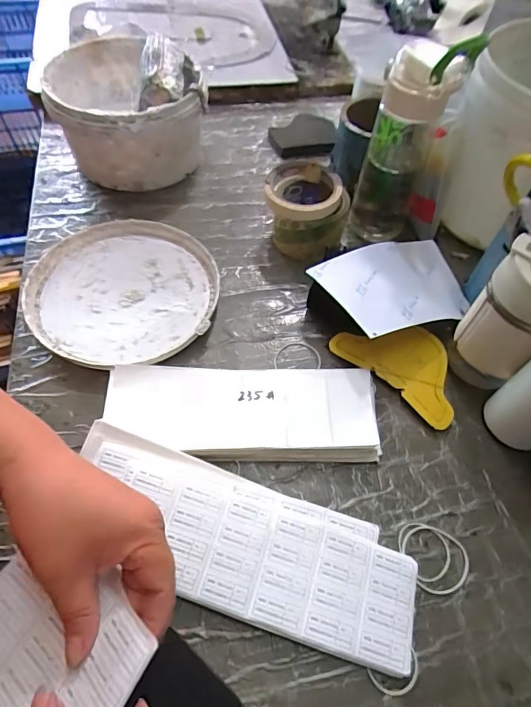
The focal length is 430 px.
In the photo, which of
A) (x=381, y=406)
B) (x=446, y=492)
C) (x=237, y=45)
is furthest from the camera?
(x=237, y=45)

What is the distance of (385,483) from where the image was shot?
409 millimetres

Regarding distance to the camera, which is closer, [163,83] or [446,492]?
[446,492]

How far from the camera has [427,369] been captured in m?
0.461

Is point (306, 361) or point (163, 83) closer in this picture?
point (306, 361)

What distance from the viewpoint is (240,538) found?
35.7cm

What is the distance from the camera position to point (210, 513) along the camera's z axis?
36.4cm

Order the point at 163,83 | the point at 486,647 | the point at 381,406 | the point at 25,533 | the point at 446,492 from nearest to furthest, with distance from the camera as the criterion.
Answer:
the point at 25,533 → the point at 486,647 → the point at 446,492 → the point at 381,406 → the point at 163,83

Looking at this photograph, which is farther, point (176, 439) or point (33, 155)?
point (33, 155)

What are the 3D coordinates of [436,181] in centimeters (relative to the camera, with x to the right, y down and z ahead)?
(20.2, -20.3, 50.8)

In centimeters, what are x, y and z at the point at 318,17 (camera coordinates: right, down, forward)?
(9.5, -60.8, 77.9)

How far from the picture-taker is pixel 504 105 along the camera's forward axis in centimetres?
43.5

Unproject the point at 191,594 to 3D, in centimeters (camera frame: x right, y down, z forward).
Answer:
(-5.9, 19.1, 34.1)

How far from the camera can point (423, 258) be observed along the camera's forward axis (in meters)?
0.526

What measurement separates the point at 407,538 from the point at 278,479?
0.124 metres

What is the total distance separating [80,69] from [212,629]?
710 millimetres

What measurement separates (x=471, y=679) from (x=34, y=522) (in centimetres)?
33.8

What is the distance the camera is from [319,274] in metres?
0.471

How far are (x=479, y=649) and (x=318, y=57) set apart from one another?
93.8 cm

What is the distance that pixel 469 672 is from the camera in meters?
0.332

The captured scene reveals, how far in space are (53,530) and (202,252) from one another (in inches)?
14.90

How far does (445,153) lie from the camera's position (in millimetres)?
510

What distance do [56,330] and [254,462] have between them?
0.260 metres
